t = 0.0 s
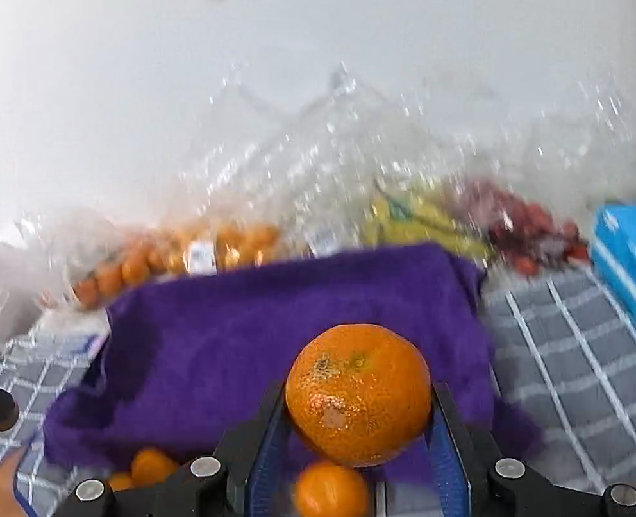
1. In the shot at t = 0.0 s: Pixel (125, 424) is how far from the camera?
about 28.4 cm
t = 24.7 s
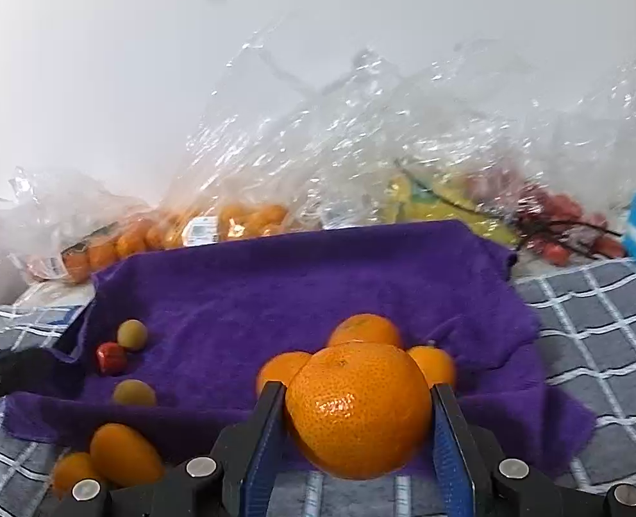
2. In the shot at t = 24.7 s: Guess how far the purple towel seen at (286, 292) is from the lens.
about 32.6 cm
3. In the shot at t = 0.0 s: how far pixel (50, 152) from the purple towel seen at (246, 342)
about 48.2 cm
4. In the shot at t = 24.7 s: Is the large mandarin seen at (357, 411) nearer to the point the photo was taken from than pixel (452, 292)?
yes
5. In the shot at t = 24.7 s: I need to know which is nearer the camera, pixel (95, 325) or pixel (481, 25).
pixel (95, 325)
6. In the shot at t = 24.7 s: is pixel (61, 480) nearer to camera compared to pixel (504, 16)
yes
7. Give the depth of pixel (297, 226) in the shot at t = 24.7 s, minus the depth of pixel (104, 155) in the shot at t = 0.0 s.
-12.7 cm
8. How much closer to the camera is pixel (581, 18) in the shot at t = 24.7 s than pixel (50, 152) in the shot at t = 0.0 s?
17.6 cm
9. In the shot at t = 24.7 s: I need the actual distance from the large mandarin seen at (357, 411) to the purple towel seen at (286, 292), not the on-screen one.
about 23.4 cm
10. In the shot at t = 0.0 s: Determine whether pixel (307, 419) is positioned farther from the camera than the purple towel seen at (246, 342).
no
